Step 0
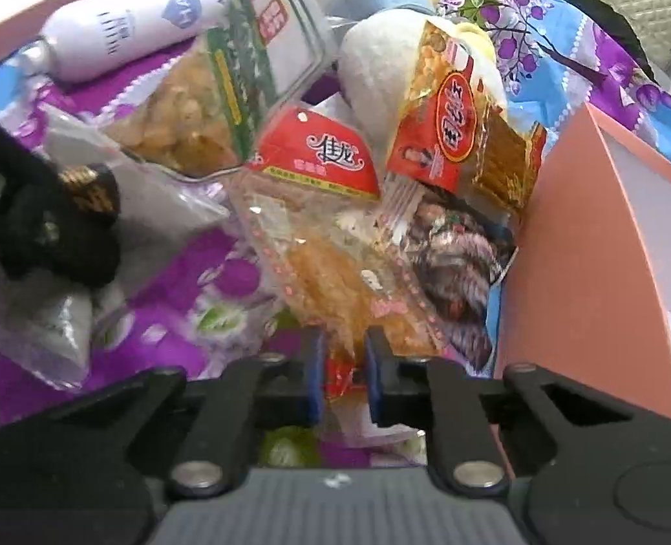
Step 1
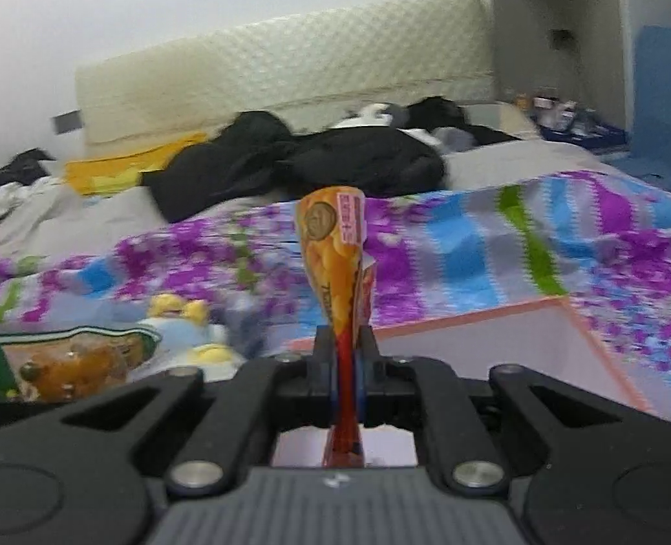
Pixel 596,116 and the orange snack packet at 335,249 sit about 208.0 centimeters from each other.
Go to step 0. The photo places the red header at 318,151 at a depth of 17.7 centimeters.
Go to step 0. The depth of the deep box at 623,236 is 18.9 centimeters.
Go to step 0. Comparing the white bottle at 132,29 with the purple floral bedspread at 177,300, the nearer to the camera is the purple floral bedspread.
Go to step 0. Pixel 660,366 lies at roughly 13.0 centimeters from the camera.
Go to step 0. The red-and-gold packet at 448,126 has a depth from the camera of 25.6 centimeters.
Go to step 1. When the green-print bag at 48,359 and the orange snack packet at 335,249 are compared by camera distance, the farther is the green-print bag.
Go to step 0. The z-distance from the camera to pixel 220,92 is 18.1 centimeters.
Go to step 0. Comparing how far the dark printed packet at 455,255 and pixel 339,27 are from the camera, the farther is pixel 339,27.
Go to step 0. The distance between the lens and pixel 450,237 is 26.9 centimeters.
